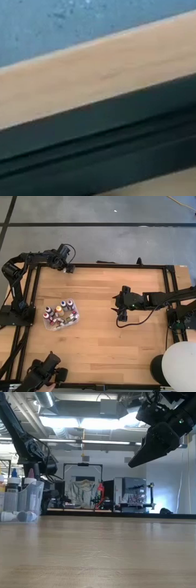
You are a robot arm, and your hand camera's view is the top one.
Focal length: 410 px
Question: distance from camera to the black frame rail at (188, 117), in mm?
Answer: about 79 mm

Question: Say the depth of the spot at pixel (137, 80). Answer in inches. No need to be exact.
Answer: about 4 in

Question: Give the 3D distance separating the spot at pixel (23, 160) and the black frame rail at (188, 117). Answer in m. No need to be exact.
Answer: about 0.04 m

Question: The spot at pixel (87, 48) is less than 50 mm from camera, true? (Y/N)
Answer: N

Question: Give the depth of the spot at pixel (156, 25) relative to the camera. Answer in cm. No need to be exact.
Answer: about 10 cm

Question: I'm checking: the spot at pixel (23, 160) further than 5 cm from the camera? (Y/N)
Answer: Y

